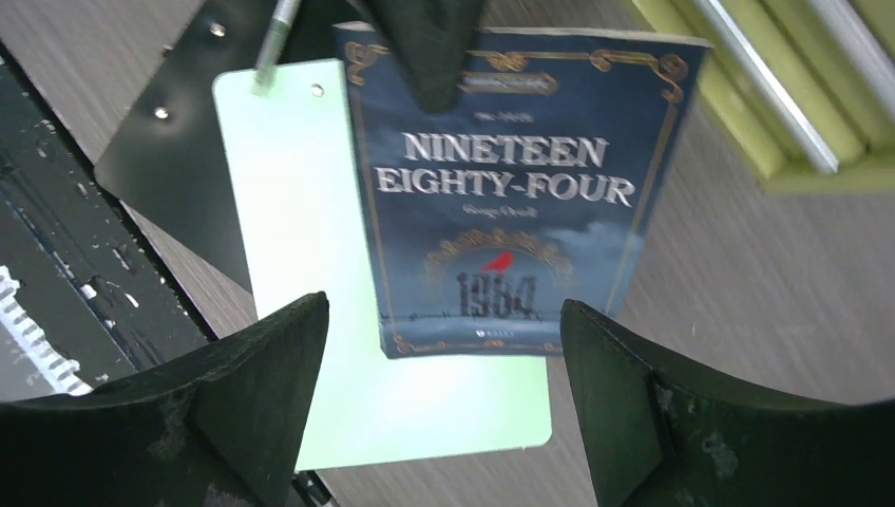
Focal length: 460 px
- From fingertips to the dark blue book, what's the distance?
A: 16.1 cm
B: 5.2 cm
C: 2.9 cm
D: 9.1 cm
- D: 9.1 cm
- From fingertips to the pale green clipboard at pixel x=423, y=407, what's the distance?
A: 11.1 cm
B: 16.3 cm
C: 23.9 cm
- C: 23.9 cm
